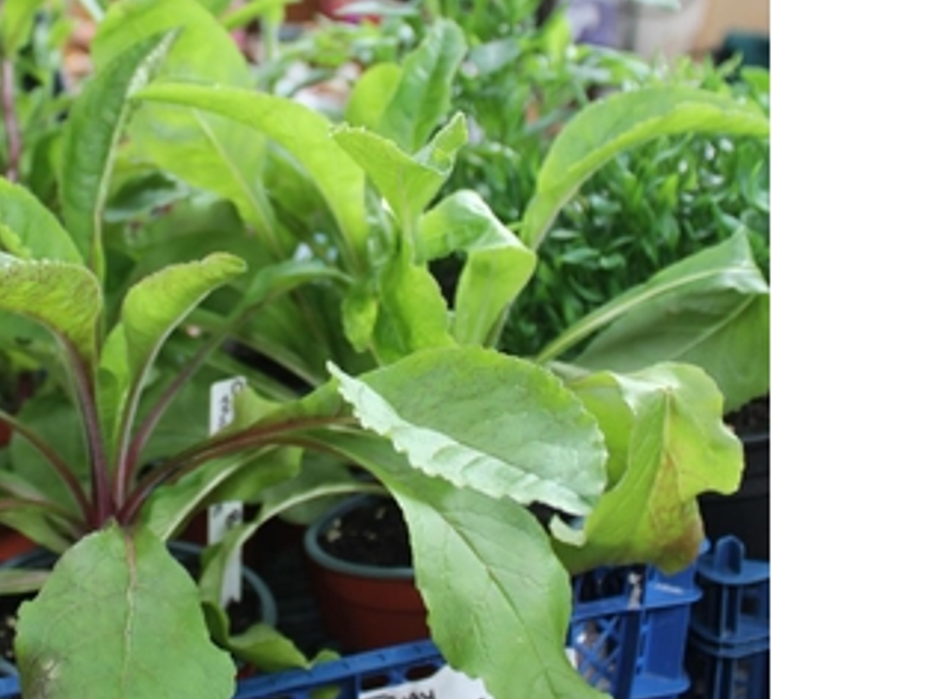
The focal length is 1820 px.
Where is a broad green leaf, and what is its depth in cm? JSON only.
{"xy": [116, 682], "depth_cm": 72.6}
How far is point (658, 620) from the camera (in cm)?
90.6
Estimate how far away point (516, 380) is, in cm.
72.7
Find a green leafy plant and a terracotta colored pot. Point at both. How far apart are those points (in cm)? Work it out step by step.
Green leafy plant: at (276, 439), depth ≈ 83.9 cm
Terracotta colored pot: at (362, 590), depth ≈ 90.6 cm
Difference in the image plane ≈ 9.2 cm
Depth difference = 90.6 − 83.9 = 6.7 cm
Distance = √(difference in the image plane² + depth difference²) = √(9.2² + 6.7²) = 11.4 cm
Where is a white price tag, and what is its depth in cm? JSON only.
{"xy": [226, 507], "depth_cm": 90.9}
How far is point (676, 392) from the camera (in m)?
0.78
